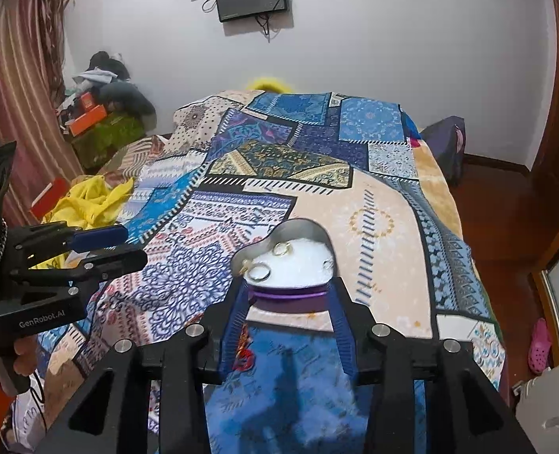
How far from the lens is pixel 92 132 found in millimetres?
1172

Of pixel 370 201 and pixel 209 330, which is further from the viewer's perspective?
pixel 370 201

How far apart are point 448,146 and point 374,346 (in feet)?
4.641

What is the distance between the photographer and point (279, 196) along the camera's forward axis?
347 millimetres

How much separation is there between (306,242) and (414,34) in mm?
1452

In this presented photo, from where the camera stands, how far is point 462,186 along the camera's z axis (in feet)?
3.902

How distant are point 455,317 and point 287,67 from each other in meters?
1.468

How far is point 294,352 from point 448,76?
5.372ft

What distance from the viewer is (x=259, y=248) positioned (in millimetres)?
245

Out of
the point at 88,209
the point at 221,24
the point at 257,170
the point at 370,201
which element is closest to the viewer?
the point at 370,201

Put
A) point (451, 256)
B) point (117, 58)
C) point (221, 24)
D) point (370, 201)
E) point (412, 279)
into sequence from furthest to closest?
point (117, 58) → point (221, 24) → point (370, 201) → point (451, 256) → point (412, 279)

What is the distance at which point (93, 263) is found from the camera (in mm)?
127

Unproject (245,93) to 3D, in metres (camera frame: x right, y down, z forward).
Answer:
(-0.121, -0.474, 0.770)

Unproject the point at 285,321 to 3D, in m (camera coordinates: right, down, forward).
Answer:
(0.005, 0.082, 0.199)

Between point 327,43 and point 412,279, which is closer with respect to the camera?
point 412,279

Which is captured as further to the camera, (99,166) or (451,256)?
(99,166)

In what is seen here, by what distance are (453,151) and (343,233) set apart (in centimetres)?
125.3

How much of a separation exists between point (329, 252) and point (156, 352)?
0.186m

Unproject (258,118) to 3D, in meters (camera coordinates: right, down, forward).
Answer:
(-0.065, -0.326, 0.680)

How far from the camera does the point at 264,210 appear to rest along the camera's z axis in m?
0.336

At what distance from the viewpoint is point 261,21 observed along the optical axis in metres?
1.012

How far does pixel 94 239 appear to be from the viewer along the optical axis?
0.157 metres

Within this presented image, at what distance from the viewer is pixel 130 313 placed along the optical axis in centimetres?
21.0
